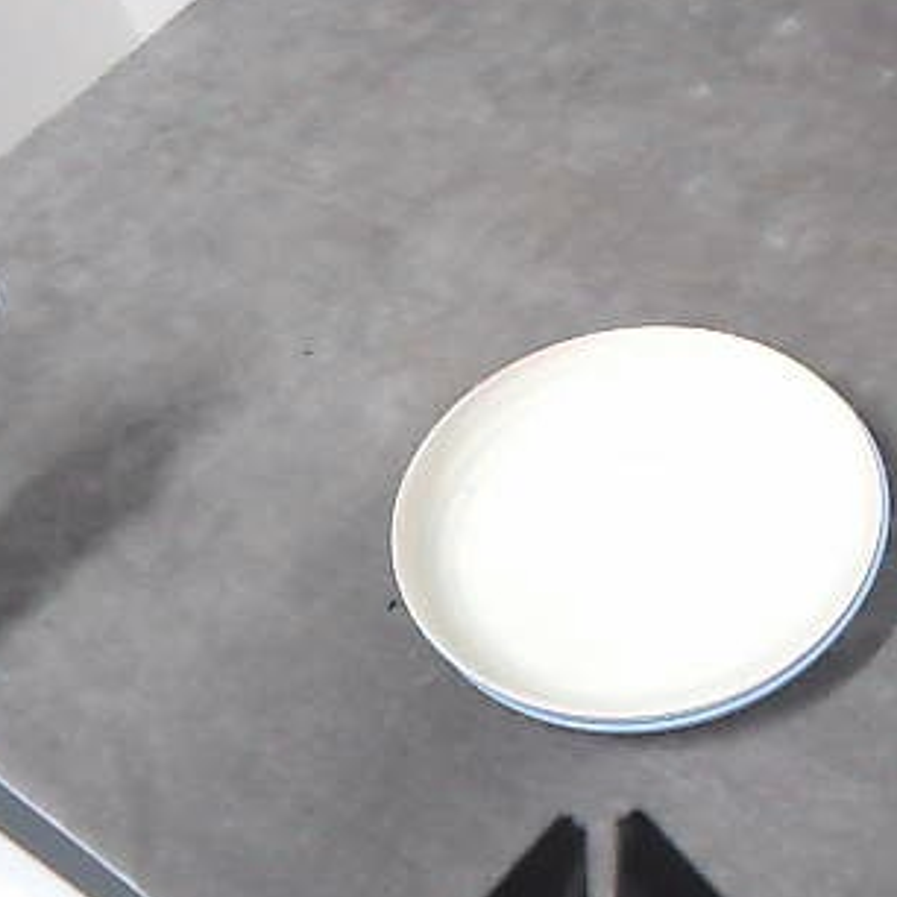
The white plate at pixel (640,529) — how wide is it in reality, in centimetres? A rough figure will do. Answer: Close to 19 cm.
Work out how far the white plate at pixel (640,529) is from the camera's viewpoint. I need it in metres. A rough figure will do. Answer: Roughly 0.55 m.
